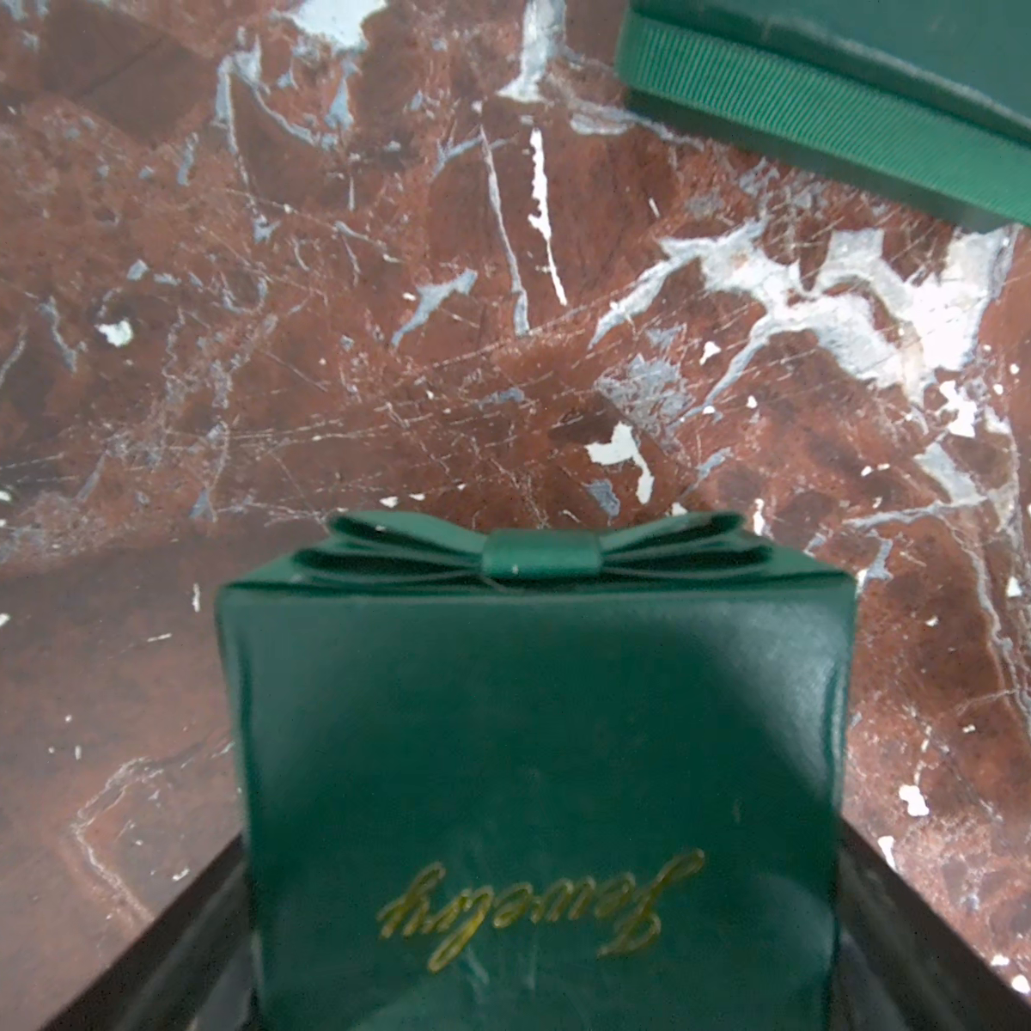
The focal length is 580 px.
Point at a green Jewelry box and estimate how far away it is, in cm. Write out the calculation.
Location: (540, 721)
Opposite edges: (239, 771), (840, 771)
Size in pixels = 840 - 239 = 601 px
Real size ~ 8.0 cm
Depth = focal length * real size / size in pixels = 580 * 8.0 / 601 = 7.7 cm
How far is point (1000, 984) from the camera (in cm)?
6.1
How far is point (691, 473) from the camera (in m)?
0.128
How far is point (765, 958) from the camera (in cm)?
8.1
